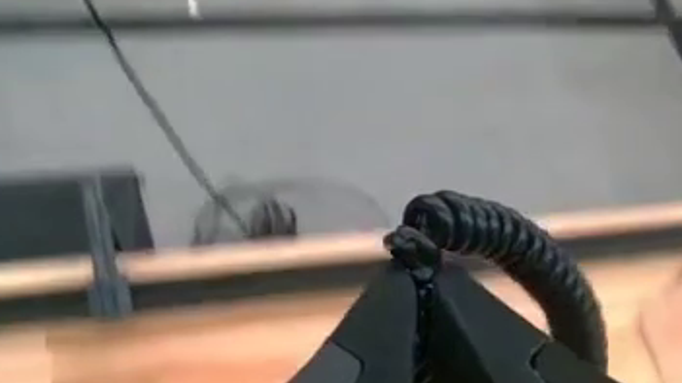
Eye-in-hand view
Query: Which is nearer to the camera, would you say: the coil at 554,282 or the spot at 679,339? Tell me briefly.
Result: That's the coil at 554,282.
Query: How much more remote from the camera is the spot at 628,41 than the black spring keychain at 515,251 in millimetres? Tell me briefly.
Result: The spot at 628,41 is farther by 1752 millimetres.
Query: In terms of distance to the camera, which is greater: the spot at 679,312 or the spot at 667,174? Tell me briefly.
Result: It would be the spot at 667,174.
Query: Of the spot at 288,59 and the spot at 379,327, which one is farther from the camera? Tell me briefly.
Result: I think the spot at 288,59.
